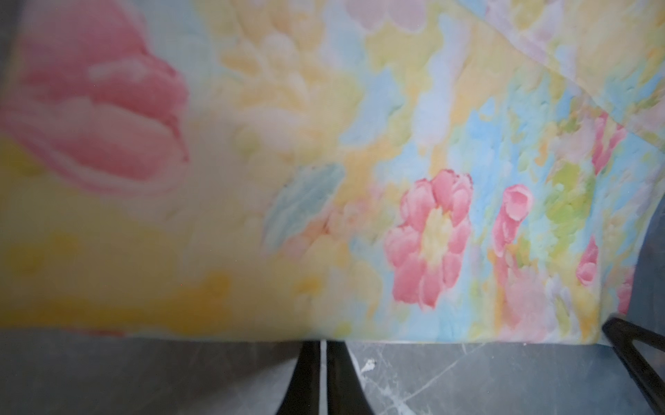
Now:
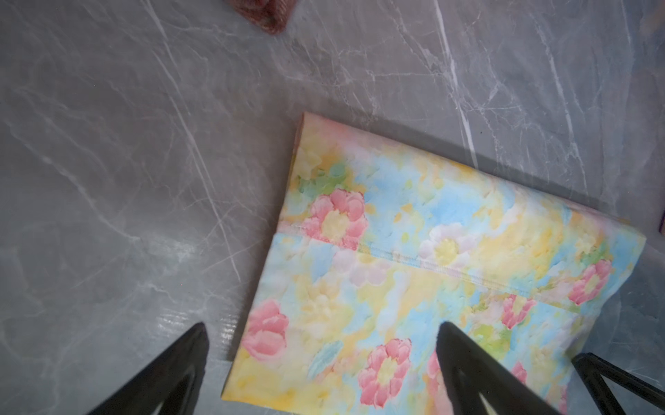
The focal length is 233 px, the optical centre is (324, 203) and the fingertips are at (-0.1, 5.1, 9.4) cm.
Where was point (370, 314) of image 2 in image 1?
[399, 103]
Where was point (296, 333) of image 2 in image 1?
[218, 129]
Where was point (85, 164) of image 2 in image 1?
out of view
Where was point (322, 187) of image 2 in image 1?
out of view
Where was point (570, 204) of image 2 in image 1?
out of view
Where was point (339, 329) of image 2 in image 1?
[332, 134]
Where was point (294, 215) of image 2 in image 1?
out of view
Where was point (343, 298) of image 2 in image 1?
[334, 54]
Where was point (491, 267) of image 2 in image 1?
[587, 50]
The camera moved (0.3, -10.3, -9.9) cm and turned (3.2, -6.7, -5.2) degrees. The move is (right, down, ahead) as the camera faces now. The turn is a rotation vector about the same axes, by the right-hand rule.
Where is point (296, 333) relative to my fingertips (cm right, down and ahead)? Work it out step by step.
In image 1: (218, 129)
Lens distortion: small
Corrected for the turn = (218, 129) rotated by (-3.2, 6.7, 5.2) degrees = (257, 138)
Disparity in y = 138 - 333 = -195 px
Pixels from centre = 138 - 203 = -65 px
Depth = (focal length * move down - pixels from centre * move ahead) / disparity = (233 * (-10.3) - (-65) * (-9.9)) / (-195) = (-2399.9 - 643.5) / (-195) = -3043.4 / (-195) = 15.6 cm
Right of the camera: about -1.8 cm
Down from the camera: about 8.1 cm
From the fingertips = (right, down, depth) - fingertips = (-1.8, 8.1, 15.6) - (-0.1, 5.1, 9.4) = (-1.7, 3.0, 6.2) cm
Between the fingers? no
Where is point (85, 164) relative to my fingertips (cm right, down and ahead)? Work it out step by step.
In image 1: out of view, so can't triangulate
Depth: about 13.3 cm
Right of the camera = (x - centre x) * depth / focal length = (85 - 324) * 13.3 / 233 = -13.6 cm
Down from the camera = (y - centre y) * depth / focal length = (164 - 203) * 13.3 / 233 = -2.2 cm
From the fingertips = (right, down, depth) - fingertips = (-13.6, -2.2, 13.3) - (-0.1, 5.1, 9.4) = (-13.5, -7.3, 3.9) cm
Between the fingers? no
